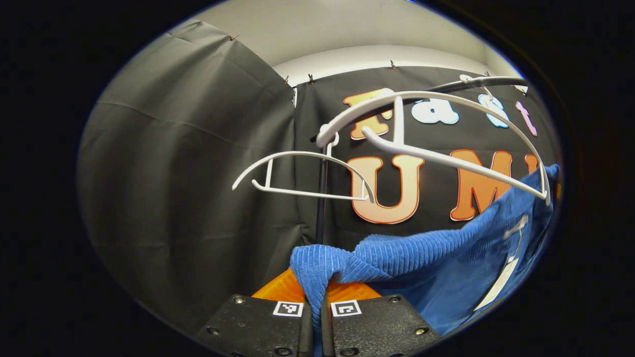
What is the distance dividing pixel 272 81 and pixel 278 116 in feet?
0.863

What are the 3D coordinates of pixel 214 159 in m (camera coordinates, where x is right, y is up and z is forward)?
(-0.325, 0.069, 0.434)

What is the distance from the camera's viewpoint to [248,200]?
0.552m

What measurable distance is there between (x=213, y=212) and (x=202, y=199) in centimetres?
5.8

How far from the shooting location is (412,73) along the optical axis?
585 mm

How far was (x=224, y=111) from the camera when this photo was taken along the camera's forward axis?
46.6 centimetres

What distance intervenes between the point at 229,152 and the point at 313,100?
0.660 metres

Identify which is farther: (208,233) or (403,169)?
(403,169)

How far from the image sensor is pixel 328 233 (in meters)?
0.710

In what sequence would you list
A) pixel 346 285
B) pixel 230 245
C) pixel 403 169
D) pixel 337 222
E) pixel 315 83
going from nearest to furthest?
pixel 346 285, pixel 230 245, pixel 403 169, pixel 337 222, pixel 315 83

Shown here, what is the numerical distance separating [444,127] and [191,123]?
2.978 ft

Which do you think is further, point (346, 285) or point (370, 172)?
point (370, 172)

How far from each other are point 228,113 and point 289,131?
0.429m

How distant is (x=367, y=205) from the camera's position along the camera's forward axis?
2.059ft

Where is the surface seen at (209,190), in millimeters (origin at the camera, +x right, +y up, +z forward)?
(-325, -38, 409)

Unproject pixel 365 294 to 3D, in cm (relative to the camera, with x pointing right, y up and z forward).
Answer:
(3.0, -8.4, 7.4)

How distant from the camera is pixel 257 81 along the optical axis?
63.0 cm

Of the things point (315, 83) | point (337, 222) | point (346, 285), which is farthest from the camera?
point (315, 83)

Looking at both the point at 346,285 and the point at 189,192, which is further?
the point at 189,192

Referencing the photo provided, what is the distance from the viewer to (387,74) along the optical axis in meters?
0.656

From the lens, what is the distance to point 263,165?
2.142 ft

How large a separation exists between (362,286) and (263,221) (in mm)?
581

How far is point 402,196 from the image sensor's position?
0.551 meters
